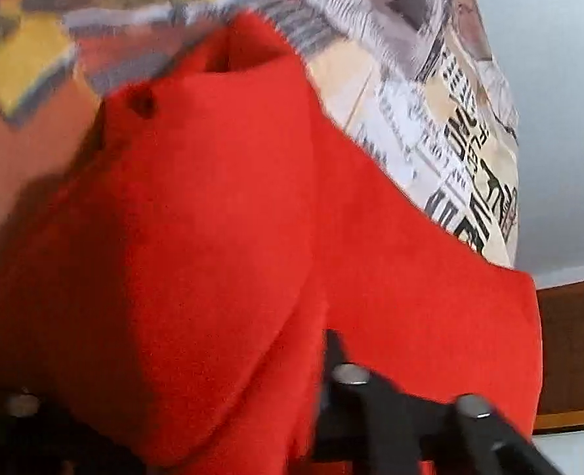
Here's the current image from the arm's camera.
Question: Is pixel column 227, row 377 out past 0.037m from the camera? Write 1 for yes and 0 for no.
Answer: 1

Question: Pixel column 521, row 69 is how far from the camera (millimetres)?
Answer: Approximately 1188mm.

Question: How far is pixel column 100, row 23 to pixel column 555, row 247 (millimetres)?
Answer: I'd say 2244mm.

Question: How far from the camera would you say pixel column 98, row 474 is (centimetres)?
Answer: That's 5.5cm.

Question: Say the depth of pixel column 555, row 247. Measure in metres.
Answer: Close to 1.808m.

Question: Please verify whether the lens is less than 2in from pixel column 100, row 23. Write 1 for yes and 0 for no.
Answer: 0

